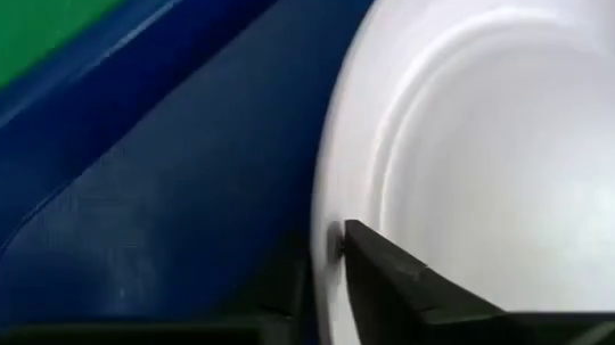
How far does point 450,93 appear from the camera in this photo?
14.2cm

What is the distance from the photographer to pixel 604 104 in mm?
168

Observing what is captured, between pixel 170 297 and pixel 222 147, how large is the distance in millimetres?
46

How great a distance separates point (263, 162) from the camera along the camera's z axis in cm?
11.5

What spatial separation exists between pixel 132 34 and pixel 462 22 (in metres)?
0.118

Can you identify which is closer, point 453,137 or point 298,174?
point 298,174

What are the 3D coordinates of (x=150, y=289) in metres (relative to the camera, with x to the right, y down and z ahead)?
(-0.043, 0.033, 0.101)

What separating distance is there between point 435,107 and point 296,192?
0.209ft

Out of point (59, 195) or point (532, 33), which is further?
point (532, 33)

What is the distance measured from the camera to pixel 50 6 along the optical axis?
0.105 m

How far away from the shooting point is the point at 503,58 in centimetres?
15.3

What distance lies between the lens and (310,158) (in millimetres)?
118

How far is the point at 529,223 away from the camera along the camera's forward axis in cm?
14.6

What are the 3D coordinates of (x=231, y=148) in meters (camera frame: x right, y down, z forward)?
(-0.023, -0.007, 0.113)

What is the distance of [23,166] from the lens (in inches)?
3.51

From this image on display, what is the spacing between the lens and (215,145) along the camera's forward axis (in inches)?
4.40

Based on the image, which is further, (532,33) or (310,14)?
(532,33)

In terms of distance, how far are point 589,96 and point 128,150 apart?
188mm

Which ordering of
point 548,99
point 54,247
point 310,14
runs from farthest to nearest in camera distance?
point 548,99 > point 310,14 > point 54,247

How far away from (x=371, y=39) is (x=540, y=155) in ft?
0.294

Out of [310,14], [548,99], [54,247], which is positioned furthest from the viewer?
[548,99]

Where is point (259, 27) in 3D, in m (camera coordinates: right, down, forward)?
(-0.016, -0.047, 0.121)
